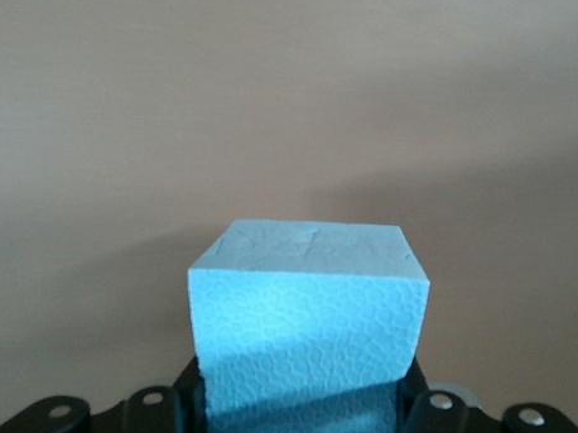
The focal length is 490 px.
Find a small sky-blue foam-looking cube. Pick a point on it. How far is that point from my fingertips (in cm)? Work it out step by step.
Where the fingertips would meet: at (308, 376), depth ≈ 16.4 cm
Small sky-blue foam-looking cube: at (308, 308), depth ≈ 11.2 cm
Ahead = object depth − fingertip depth = 11.2 − 16.4 = -5.2 cm
Right of the fingertips ≈ 0.3 cm
Down from the fingertips ≈ -3.5 cm
Total distance = √(ahead² + right² + down²) = √((-5.2)² + 0.3² + (-3.5)²) = 6.3 cm
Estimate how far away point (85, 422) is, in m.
0.109
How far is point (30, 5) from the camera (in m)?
0.217
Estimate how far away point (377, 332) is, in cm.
11.5
